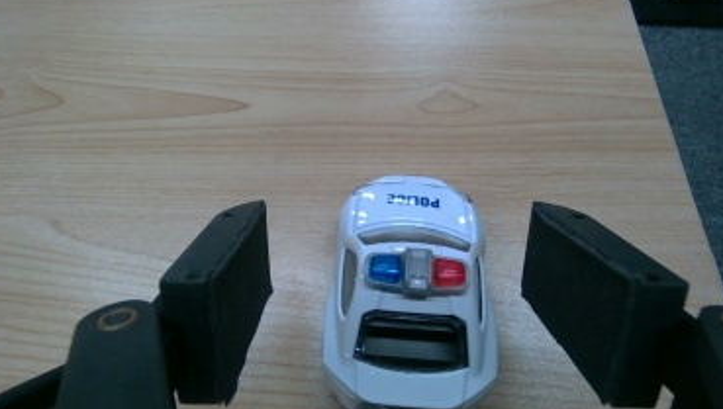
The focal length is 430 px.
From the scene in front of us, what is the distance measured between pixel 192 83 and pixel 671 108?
110.2cm

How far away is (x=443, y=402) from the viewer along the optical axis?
88 mm

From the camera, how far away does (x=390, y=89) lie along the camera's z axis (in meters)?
0.16

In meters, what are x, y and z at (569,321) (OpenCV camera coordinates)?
(0.041, 0.023, 0.083)

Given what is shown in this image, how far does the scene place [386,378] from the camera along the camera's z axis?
90 mm

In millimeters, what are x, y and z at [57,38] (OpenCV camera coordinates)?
(-128, -70, 178)

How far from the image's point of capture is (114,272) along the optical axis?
0.429 feet

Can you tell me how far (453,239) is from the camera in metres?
0.11

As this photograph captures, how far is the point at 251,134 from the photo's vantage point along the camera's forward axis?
15.3cm

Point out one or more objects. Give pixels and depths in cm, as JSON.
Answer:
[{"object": "white toy police car", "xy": [414, 296], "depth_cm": 8.9}, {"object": "wooden table", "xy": [189, 98], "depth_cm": 16.1}]

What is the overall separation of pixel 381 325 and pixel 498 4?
0.15 m

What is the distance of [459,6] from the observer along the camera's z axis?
18.0cm

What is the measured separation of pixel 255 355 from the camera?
0.389 feet

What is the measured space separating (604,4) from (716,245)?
86.1cm

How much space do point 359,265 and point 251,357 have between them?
1.94 inches

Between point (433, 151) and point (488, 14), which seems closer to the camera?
point (433, 151)

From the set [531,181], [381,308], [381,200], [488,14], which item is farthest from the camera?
[488,14]

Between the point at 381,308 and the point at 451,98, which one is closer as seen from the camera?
the point at 381,308
